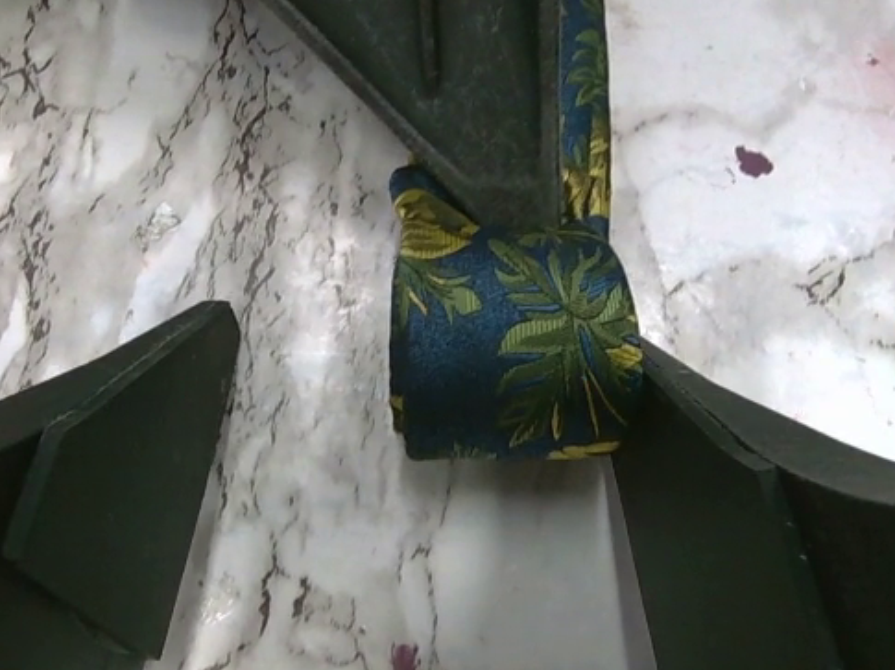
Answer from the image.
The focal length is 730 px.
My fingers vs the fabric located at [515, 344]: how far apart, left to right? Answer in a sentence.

The horizontal offset in the image from the tool tip to the fabric located at [515, 344] is 1.8 cm right.

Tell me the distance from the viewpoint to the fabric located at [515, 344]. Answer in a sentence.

From the viewpoint of this photo, the fabric located at [515, 344] is 11.6 cm away.

